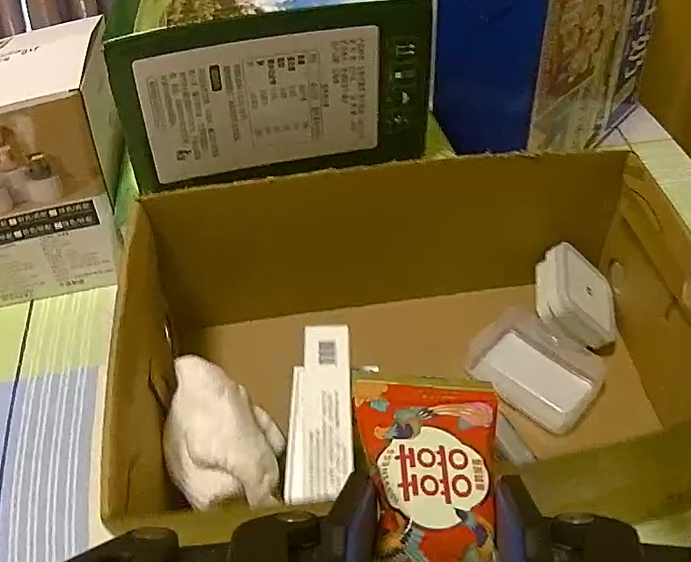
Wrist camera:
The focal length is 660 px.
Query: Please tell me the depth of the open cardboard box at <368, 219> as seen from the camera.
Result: Approx. 439 millimetres
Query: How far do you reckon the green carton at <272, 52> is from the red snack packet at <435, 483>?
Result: Approx. 309 millimetres
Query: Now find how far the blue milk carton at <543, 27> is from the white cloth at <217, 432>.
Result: Approx. 342 millimetres
